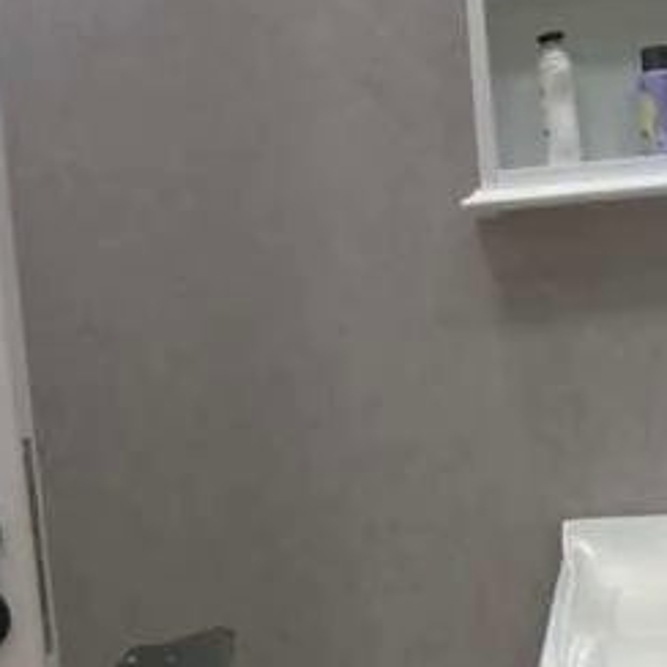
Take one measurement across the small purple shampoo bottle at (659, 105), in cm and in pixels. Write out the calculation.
True size ≈ 11.7 cm
Edge pixels: (652, 47), (665, 152)
Apparent size = √((665 - 652)² + (152 - 47)²) = 106 px
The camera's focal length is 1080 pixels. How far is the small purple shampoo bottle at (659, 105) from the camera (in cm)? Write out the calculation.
Distance = focal length × true size / apparent size = 1080 × 11.7 / 106 = 119.2 cm
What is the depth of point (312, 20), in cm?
128.2
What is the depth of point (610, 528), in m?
1.26
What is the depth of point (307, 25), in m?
1.28
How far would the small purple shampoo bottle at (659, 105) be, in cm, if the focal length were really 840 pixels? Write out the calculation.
Distance = focal length × true size / apparent size = 840 × 11.7 / 106 = 92.7 cm
